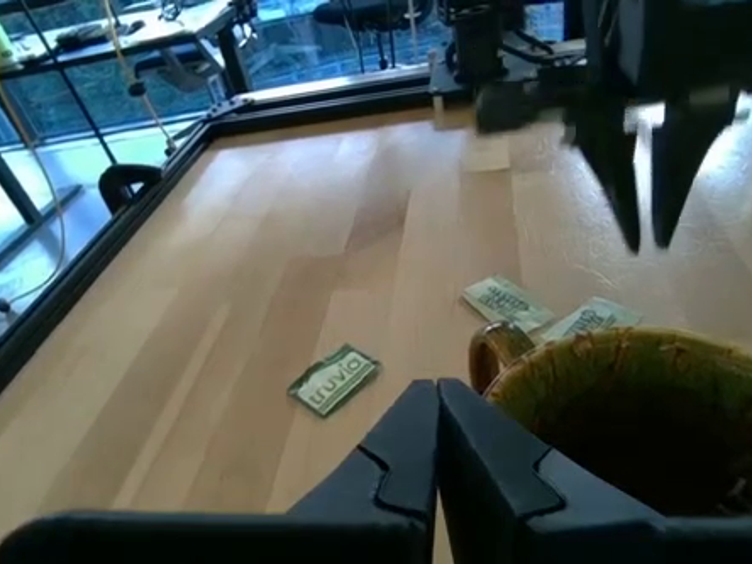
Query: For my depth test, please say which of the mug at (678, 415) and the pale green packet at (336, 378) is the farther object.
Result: Looks like the pale green packet.
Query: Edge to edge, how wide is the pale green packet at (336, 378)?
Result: Roughly 5.2 centimetres.
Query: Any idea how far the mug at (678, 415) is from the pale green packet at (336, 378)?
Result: They're about 21.5 centimetres apart.
